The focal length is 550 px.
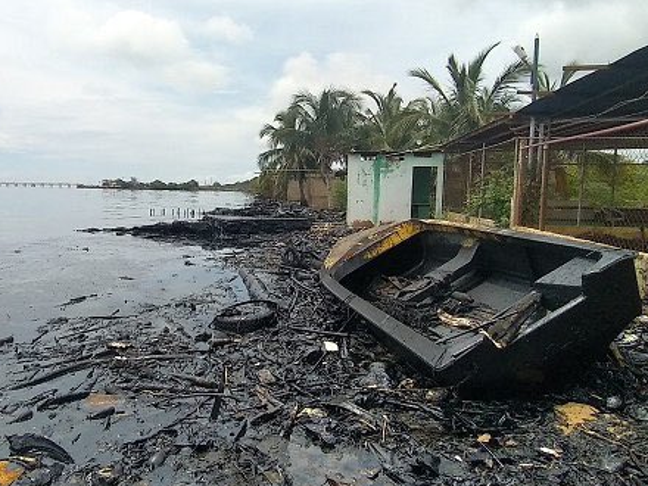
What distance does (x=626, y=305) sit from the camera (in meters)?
4.31

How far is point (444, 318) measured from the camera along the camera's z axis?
20.1 feet

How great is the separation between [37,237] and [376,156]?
14925mm

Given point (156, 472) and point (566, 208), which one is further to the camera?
point (566, 208)

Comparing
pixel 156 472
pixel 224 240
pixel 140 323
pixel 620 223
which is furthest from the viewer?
pixel 224 240

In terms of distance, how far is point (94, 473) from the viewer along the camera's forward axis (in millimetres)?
3498

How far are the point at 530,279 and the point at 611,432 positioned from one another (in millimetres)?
2360

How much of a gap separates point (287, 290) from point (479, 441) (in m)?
6.08

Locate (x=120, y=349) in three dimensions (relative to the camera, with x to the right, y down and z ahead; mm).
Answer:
(-2430, 1273, 6280)

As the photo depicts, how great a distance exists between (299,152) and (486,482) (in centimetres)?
3325

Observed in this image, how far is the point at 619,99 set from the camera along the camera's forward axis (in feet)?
37.7

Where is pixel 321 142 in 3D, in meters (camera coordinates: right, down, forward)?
(-0.23, -6.24, 34.01)

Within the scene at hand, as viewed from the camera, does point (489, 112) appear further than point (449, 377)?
Yes

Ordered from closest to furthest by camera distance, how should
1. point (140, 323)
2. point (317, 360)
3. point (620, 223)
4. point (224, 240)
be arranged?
point (317, 360), point (140, 323), point (620, 223), point (224, 240)

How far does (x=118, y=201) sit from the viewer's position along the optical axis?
215 ft

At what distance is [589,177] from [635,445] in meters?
12.9

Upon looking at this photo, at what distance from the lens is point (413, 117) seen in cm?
2575

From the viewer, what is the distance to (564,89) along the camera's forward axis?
1013 centimetres

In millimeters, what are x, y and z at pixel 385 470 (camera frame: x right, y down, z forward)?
(375, 1456, 3619)

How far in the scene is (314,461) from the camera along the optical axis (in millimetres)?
3755

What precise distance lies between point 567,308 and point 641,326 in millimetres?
2465

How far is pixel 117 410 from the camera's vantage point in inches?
183

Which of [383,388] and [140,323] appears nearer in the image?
[383,388]
